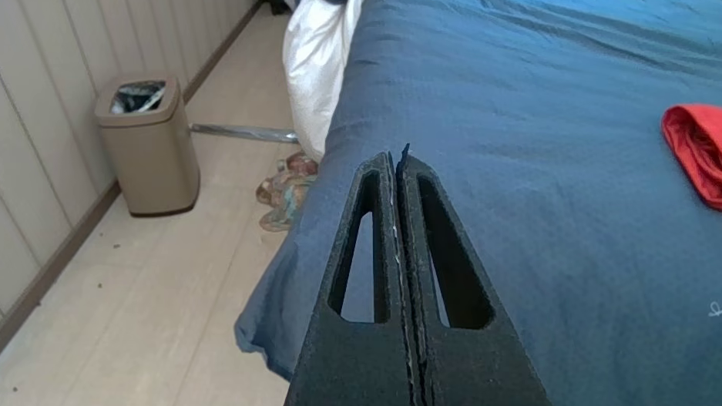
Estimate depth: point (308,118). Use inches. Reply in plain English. Relative to the camera, point (308,118) sits at a depth of 41.6 in.
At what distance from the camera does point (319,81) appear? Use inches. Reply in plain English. The distance between the lens and point (319,81) is 39.6 in.
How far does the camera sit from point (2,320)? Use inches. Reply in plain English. The distance between the camera and point (2,320) comes out to 36.2 in.
